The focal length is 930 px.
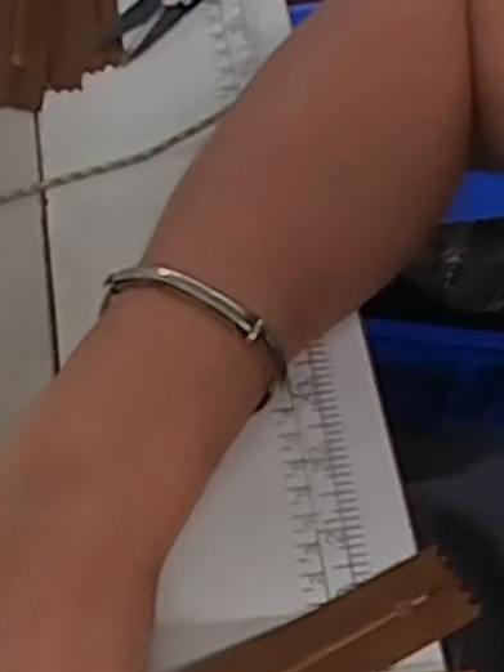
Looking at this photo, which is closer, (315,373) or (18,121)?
(315,373)

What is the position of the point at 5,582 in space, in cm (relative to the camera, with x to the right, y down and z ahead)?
(-6.2, 6.2, 22.5)

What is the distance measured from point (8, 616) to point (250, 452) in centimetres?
11.9

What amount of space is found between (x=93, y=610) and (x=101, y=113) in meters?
0.223

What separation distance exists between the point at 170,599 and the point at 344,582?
57 millimetres

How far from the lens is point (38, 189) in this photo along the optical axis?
0.364m

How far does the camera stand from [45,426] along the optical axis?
9.91 inches

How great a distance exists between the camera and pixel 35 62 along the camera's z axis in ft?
1.272

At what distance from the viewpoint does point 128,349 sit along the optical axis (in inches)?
10.16

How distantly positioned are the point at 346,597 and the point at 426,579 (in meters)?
0.026

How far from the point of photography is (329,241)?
0.997ft

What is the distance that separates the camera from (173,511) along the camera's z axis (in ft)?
0.839

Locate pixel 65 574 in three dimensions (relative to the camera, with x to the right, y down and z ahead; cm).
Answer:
(-4.8, 6.2, 23.2)

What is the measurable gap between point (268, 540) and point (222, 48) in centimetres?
21.0

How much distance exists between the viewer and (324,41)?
1.000ft

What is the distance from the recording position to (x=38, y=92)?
15.20 inches

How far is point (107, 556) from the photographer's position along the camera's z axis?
239 mm

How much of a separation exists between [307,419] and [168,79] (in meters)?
0.159

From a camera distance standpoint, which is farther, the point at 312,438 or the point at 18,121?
the point at 18,121

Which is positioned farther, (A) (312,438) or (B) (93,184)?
(B) (93,184)

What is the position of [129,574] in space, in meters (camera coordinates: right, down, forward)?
(-0.033, 0.064, 0.242)
